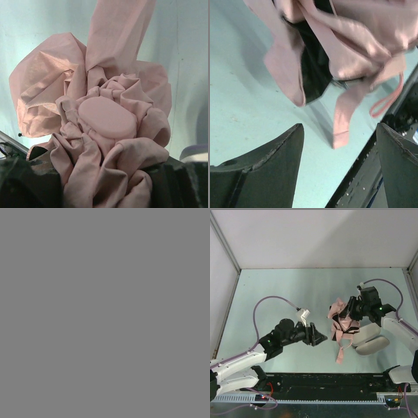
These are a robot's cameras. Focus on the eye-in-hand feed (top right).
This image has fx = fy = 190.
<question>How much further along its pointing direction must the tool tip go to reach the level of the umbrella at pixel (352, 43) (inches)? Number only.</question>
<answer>2.5</answer>
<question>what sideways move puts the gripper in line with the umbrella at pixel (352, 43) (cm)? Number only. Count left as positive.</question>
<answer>-1.1</answer>
